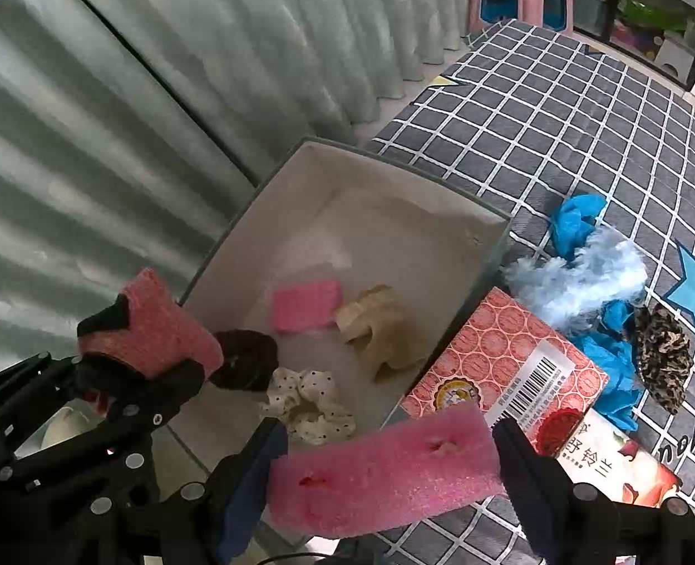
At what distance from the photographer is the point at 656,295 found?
244 millimetres

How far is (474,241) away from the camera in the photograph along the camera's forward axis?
282 mm

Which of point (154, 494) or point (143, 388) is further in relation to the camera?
point (143, 388)

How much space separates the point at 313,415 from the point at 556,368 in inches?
8.08

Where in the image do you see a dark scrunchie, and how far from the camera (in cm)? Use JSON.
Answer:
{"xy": [246, 360], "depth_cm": 27.4}

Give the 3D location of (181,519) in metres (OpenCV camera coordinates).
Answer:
(-0.041, 0.052, 0.059)

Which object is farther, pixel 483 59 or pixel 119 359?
pixel 483 59

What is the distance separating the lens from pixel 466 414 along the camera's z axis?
0.085 m

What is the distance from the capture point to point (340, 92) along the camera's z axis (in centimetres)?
95.9

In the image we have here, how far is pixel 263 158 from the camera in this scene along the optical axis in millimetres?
871

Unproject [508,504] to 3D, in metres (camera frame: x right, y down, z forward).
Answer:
(0.139, 0.193, 0.230)

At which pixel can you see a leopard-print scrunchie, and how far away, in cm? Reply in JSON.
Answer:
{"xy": [662, 355], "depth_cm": 18.4}

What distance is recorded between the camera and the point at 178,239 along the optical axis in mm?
838

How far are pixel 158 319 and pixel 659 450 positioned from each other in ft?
1.339

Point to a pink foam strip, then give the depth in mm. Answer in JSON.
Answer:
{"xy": [385, 478], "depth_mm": 79}

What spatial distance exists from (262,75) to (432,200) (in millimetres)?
674

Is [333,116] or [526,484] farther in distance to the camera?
[333,116]

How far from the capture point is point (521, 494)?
6.7 centimetres

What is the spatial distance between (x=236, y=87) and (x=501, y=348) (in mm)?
833

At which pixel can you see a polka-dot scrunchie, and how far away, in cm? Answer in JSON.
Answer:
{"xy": [310, 401], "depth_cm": 27.7}

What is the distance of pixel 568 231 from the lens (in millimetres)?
267
